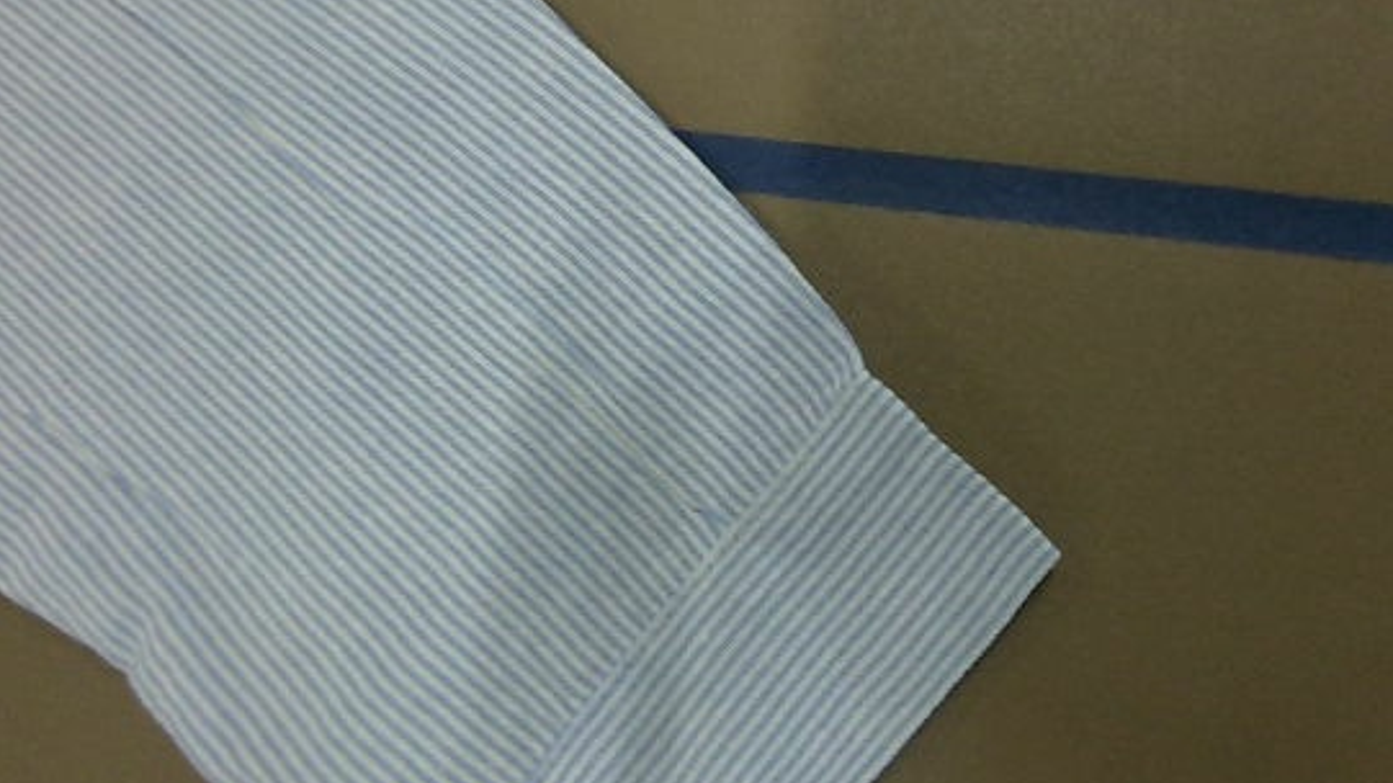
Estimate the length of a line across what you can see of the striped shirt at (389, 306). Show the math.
Physical span ≈ 13.6 cm
Edge pixels: (83, 640), (606, 71)
Apparent span = √((606 − 83)² + (640 − 71)²) = 773 px
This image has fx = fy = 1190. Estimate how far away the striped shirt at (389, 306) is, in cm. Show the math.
Depth = focal length × physical span ÷ apparent span = 1190 × 13.6 ÷ 773 = 20.9 cm
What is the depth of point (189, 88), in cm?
22.0
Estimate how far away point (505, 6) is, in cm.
21.5
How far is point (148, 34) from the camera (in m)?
0.22
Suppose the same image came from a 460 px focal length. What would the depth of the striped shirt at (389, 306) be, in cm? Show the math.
Depth = focal length × physical span ÷ apparent span = 460 × 13.6 ÷ 773 = 8.1 cm
